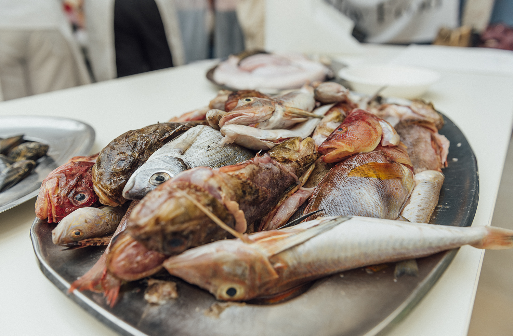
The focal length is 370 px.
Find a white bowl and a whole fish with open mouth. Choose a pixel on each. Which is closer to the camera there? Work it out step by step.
White bowl: at (390, 79), depth ~ 97.9 cm
Whole fish with open mouth: at (220, 197), depth ~ 31.5 cm
Depths: 31.5 < 97.9
Closer: whole fish with open mouth
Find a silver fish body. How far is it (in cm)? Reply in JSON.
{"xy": [183, 159], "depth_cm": 39.0}
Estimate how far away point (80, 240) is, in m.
0.36
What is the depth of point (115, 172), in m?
0.39
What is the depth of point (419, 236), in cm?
32.3
